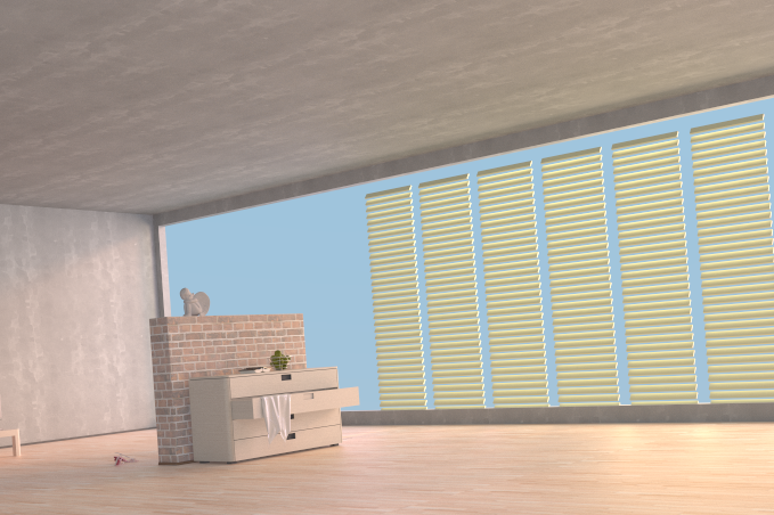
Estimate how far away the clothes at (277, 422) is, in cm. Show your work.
Endpoints: (277, 394), (282, 439)
Real size ≈ 31.8 cm
Size in pixels = √((282 − 277)² + (439 − 394)²) = 45 px
Focal length ≈ 1010 px
Distance from the camera = focal length × real size ÷ size in pixels = 1010 × 31.8 ÷ 45 = 713.7 cm
